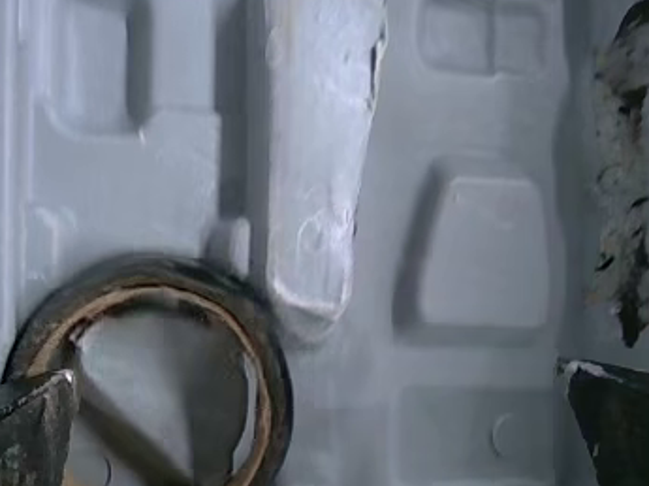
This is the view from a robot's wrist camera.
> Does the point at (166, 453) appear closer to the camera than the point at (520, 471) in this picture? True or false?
True.
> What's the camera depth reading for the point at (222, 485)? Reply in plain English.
Somewhere near 10.6 centimeters.
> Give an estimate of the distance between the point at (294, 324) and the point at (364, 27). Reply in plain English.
About 4.7 centimeters apart.
